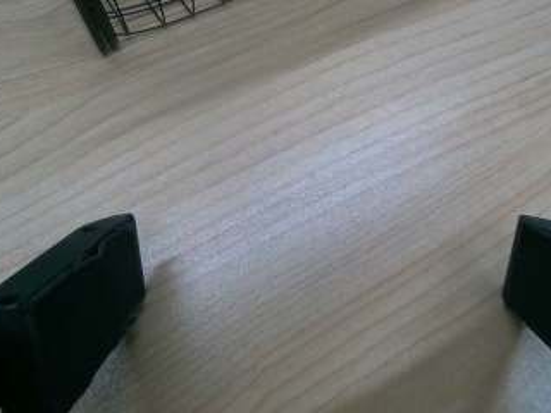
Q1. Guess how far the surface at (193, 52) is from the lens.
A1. 13.6 cm

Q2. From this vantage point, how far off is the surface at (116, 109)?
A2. 12.4 cm

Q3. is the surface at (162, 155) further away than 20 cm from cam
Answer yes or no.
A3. no

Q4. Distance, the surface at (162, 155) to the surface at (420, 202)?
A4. 7.9 cm

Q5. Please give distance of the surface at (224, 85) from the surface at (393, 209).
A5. 7.0 cm

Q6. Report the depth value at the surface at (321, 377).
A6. 8.7 cm

